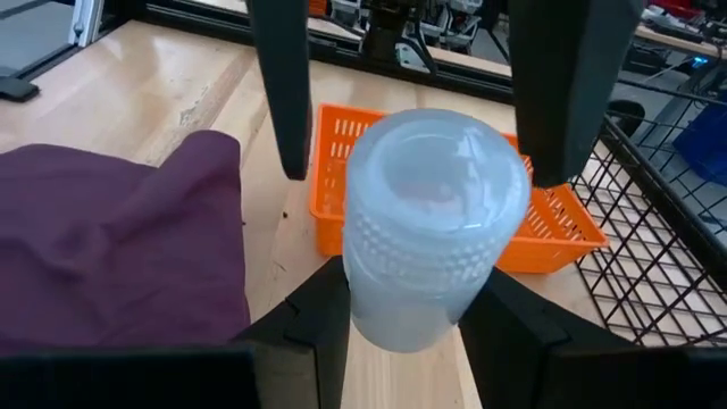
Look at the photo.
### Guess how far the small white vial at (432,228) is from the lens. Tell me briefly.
Approximately 0.059 meters.

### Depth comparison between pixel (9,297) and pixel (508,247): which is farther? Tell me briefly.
Farther: pixel (508,247)

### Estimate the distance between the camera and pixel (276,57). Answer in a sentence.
I'd estimate 0.066 meters.

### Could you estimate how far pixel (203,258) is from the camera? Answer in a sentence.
I'd say 0.192 meters.

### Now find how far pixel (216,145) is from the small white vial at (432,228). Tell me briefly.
Approximately 0.210 meters.

